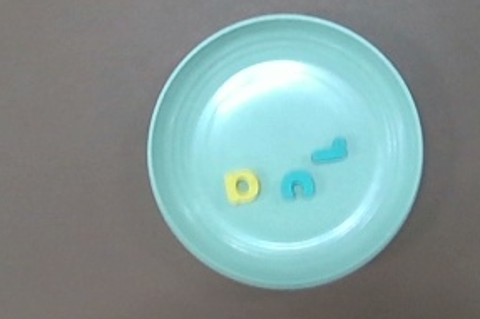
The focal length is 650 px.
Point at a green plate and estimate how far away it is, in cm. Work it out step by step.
Pixel: (286, 131)
Edge pixels: (148, 151), (422, 151)
Size in the image = 422 - 148 = 274 px
Physical size ≈ 19.7 cm
Depth = focal length × physical size / size in the image = 650 × 19.7 / 274 = 46.7 cm
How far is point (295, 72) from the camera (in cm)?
48.0
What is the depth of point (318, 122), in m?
0.482
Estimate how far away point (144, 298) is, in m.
0.520
